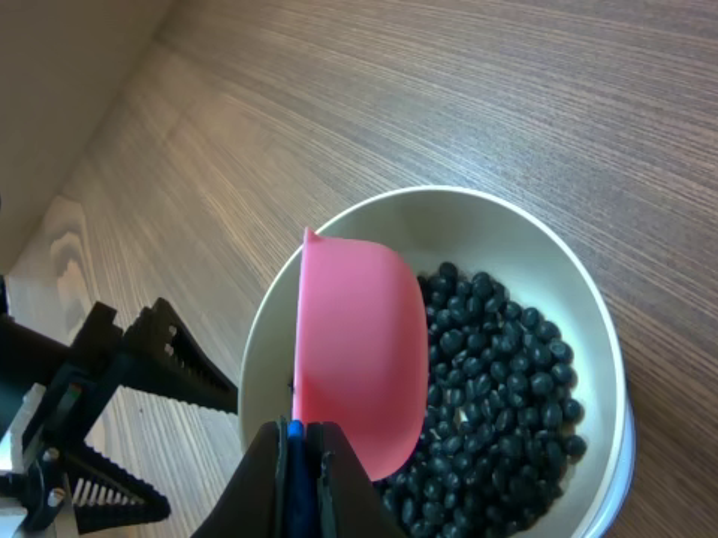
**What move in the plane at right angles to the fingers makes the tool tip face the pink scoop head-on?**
1.5 centimeters to the right and 0.6 centimeters up.

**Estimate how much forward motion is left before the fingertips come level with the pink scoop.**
3.3 centimeters.

